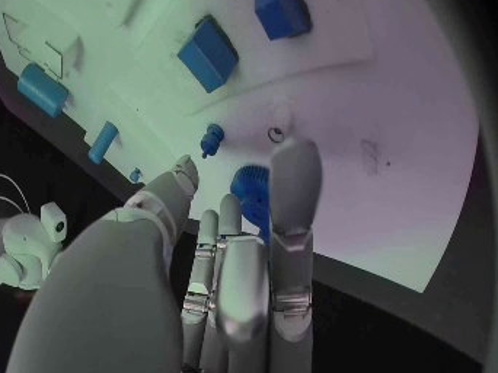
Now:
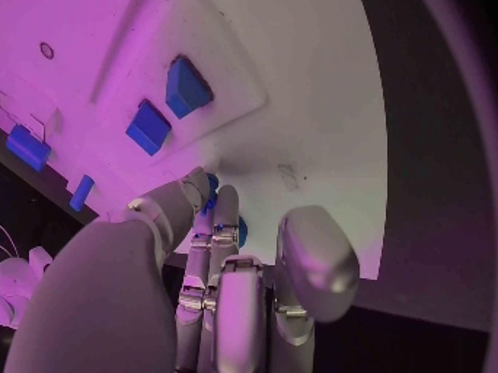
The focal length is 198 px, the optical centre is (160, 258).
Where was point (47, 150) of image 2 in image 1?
[63, 94]
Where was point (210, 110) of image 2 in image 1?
[301, 44]
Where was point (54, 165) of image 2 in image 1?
[71, 112]
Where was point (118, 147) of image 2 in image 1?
[154, 87]
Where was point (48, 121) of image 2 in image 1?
[67, 51]
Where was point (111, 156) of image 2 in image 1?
[143, 99]
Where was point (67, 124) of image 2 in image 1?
[90, 58]
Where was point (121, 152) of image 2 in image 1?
[157, 93]
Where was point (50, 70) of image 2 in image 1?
out of view
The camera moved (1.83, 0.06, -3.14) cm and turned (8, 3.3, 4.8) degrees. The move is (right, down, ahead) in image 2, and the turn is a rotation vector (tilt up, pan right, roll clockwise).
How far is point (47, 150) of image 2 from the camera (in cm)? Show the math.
In image 1: (63, 94)
Lens distortion: too large to triangulate
Estimated depth: about 22.8 cm
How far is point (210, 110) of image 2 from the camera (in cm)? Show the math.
In image 1: (301, 44)
Lens distortion: too large to triangulate
Estimated depth: about 8.7 cm
